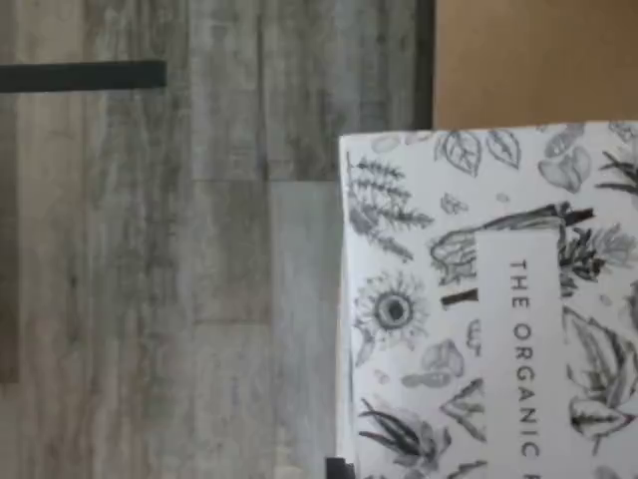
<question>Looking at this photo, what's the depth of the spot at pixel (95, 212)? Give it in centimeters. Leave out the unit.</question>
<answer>41</answer>
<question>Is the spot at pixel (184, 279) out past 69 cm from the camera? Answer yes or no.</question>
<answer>no</answer>
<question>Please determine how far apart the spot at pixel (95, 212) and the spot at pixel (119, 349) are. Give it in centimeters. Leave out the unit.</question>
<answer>9</answer>
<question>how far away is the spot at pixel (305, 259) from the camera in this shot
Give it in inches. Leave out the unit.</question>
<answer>16</answer>
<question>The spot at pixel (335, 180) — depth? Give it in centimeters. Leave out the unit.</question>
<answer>41</answer>
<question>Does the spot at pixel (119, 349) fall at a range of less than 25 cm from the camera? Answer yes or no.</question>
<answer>no</answer>
